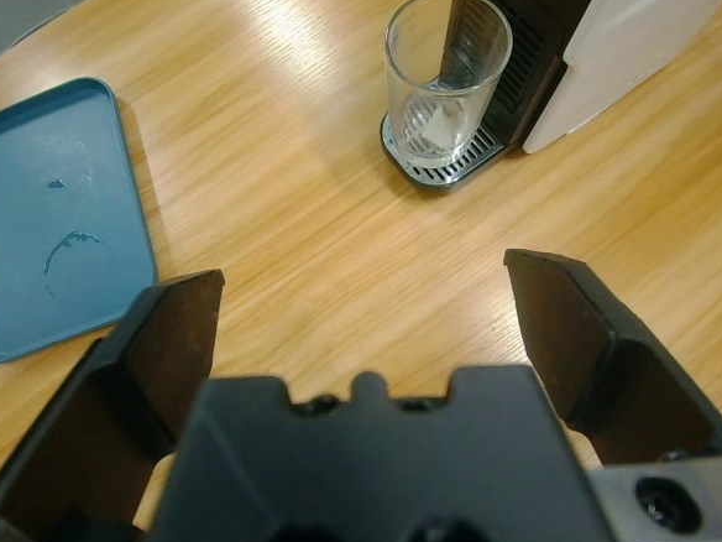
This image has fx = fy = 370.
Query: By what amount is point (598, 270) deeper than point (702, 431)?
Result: 229 mm.
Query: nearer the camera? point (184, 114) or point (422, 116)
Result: Point (422, 116).
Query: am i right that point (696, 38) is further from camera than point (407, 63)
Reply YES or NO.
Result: YES.
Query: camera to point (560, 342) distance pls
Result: 90 mm.
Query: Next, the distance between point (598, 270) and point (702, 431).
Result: 265 mm.
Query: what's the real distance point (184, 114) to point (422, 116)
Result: 232 mm.
